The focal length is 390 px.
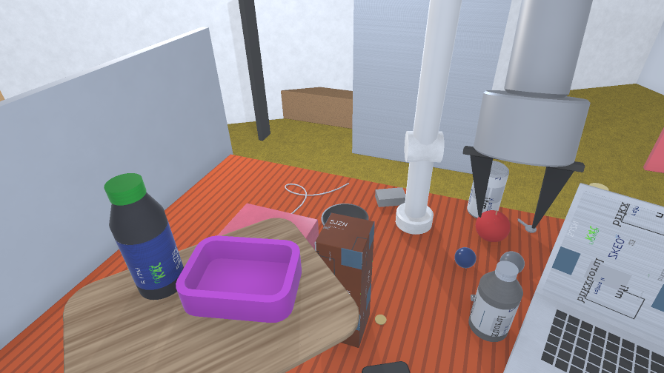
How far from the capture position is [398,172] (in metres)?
2.58

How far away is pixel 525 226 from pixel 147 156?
83.8 centimetres

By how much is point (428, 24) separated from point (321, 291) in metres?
0.44

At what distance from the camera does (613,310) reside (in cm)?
62.7

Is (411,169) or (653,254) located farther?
(411,169)

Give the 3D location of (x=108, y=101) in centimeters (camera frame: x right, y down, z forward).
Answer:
(-42.0, -15.9, 72.9)

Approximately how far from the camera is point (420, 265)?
76.5cm

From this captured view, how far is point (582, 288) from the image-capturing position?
64.6 cm

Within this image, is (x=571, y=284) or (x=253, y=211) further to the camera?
(x=253, y=211)

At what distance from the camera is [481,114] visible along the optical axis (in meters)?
0.31

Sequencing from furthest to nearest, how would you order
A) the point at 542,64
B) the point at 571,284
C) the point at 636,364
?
1. the point at 571,284
2. the point at 636,364
3. the point at 542,64

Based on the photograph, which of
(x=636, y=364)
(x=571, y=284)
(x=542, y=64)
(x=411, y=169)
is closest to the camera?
(x=542, y=64)

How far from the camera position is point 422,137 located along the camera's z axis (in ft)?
2.35

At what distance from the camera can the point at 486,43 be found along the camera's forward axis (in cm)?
209.1

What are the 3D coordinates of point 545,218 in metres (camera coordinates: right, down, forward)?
(0.479, 0.072, 0.872)

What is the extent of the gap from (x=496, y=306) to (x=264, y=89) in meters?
2.56

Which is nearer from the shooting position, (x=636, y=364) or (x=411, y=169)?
(x=636, y=364)

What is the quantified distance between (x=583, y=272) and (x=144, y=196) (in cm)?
66.6

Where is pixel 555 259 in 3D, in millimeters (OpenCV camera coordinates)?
(380, 124, 660)

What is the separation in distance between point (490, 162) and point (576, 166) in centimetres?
6.2

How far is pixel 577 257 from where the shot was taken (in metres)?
0.64

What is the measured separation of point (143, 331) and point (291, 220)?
1.470ft

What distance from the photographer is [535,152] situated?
0.28m
